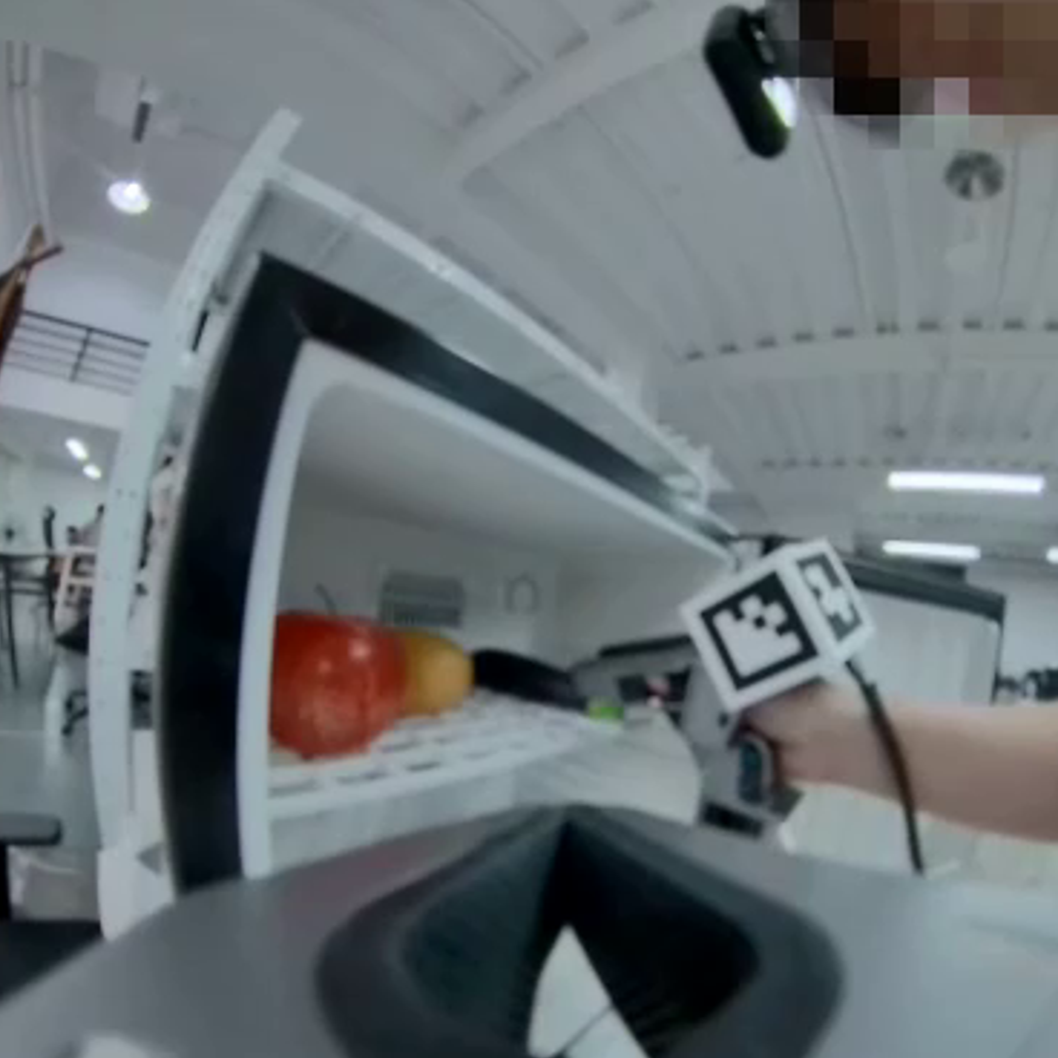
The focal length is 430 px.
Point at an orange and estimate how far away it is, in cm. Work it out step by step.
Position in the image: (435, 677)
Endpoints: (434, 634), (440, 715)
Span in pixels = √((440 - 434)² + (715 - 634)²) = 81 px
Actual span ≈ 5.3 cm
Depth = focal length × actual span / span in pixels = 430 × 5.3 / 81 = 28.1 cm
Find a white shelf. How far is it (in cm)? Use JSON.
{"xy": [401, 751], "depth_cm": 21.8}
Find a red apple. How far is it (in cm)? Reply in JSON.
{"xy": [337, 682], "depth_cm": 18.0}
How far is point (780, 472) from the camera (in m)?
4.061
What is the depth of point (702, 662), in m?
0.234
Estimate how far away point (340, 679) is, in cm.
18.1
